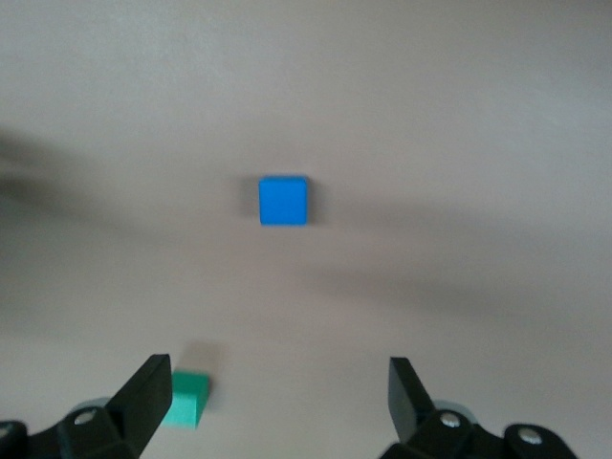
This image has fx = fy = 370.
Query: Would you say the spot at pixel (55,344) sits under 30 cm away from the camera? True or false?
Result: false
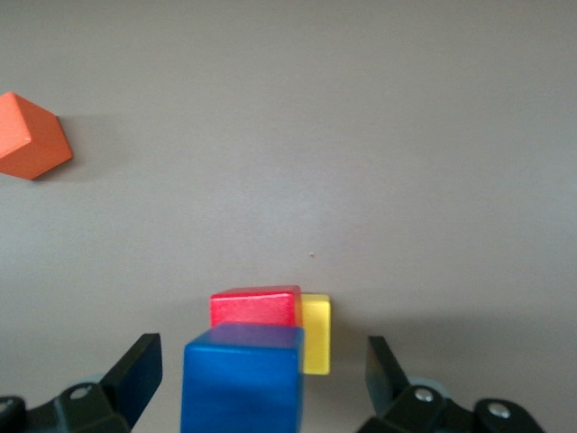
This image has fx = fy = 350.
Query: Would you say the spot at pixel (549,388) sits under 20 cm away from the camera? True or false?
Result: false
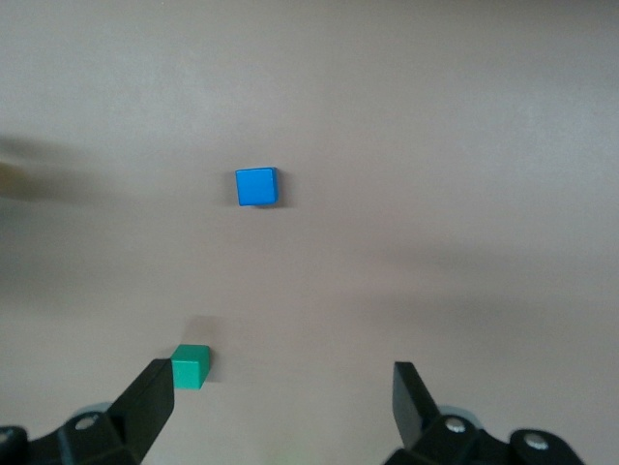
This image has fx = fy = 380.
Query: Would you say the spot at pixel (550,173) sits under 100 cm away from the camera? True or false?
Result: true
